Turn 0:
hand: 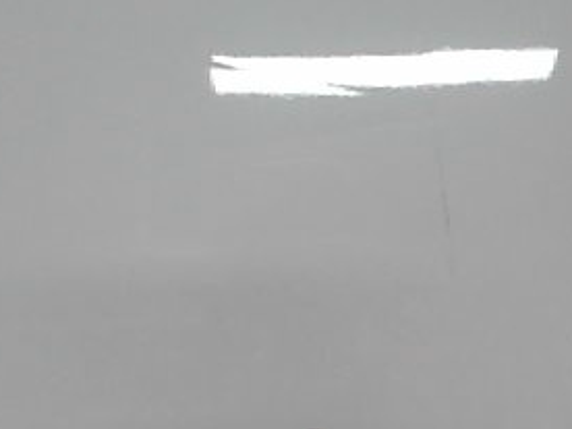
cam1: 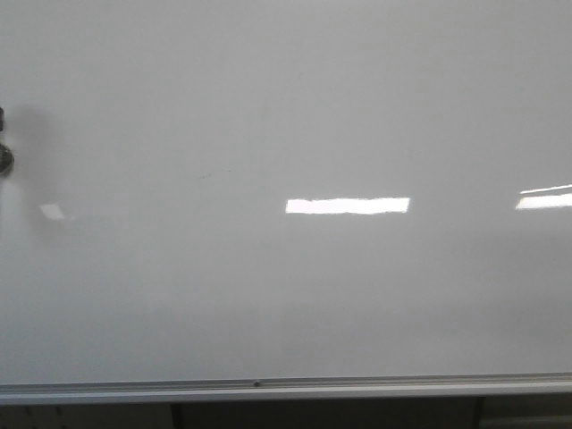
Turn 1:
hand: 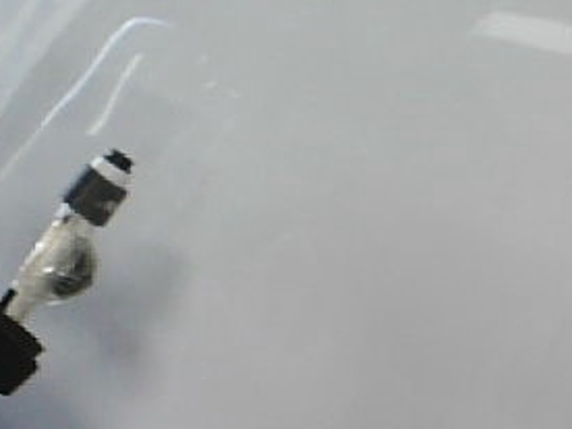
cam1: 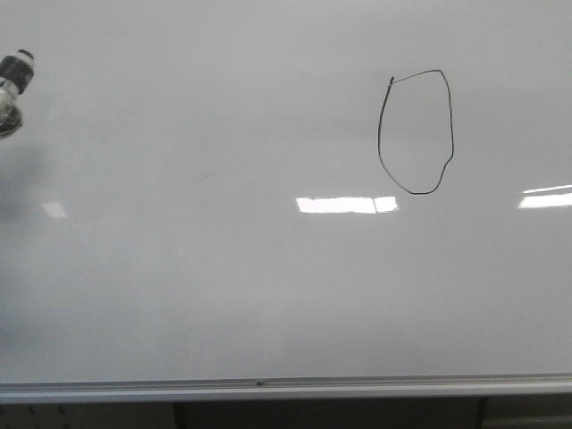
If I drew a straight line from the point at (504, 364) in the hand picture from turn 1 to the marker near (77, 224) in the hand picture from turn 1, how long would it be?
253 millimeters

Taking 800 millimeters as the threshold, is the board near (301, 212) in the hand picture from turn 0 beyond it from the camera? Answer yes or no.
no

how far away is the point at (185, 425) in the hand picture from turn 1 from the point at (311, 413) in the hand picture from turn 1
91 millimeters

